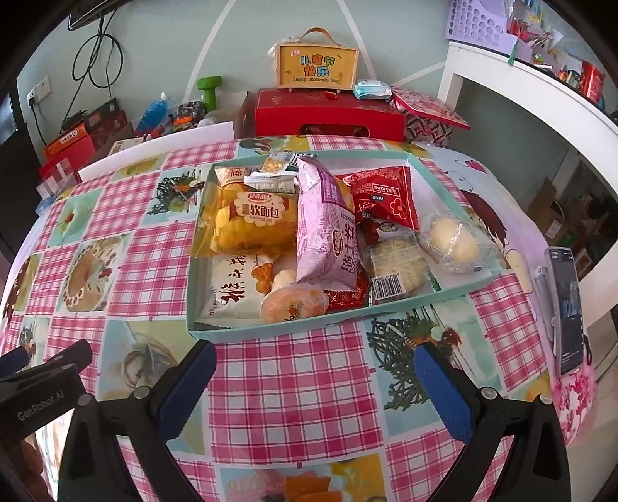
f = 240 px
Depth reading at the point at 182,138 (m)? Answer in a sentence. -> From where the picture was taken, the point at 182,138 is about 0.347 metres away.
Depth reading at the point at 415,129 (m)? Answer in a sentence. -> From where the picture was taken, the point at 415,129 is about 0.503 metres away.
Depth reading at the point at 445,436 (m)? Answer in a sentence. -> From where the picture was taken, the point at 445,436 is about 0.133 metres away.
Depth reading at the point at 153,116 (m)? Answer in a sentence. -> From where the picture was taken, the point at 153,116 is about 0.448 metres away.
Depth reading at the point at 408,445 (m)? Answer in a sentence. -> From where the picture was taken, the point at 408,445 is about 0.133 metres away.
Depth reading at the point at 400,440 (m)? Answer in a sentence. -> From where the picture was taken, the point at 400,440 is about 0.136 metres away.
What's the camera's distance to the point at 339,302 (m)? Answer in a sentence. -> The estimated depth of the point at 339,302 from the camera is 0.184 metres.
